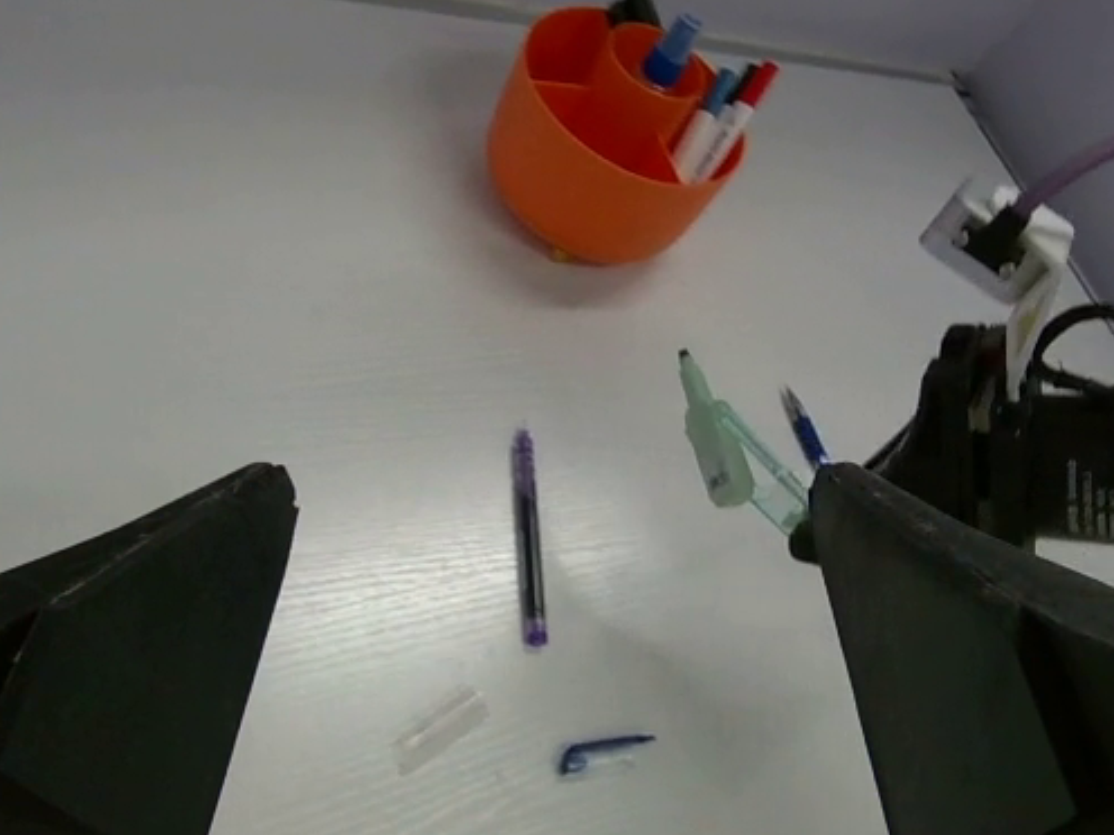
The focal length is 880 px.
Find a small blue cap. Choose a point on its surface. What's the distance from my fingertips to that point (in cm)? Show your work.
Where the fingertips would meet: pixel (548, 478), depth: about 14.9 cm
Small blue cap: pixel (663, 66), depth: about 48.9 cm
Forward = object depth - fingertip depth = 48.9 - 14.9 = 34.0 cm
Right of the fingertips: about 5.1 cm
Down from the fingertips: about -19.3 cm
Straight-line distance = sqrt(forward^2 + right^2 + down^2) = sqrt(34.0^2 + 5.1^2 + (-19.3)^2) = 39.4 cm
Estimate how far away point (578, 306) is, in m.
0.539
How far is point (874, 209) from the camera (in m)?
0.728
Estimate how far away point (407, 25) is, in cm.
60.8
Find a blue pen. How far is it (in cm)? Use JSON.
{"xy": [809, 438], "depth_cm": 55.5}
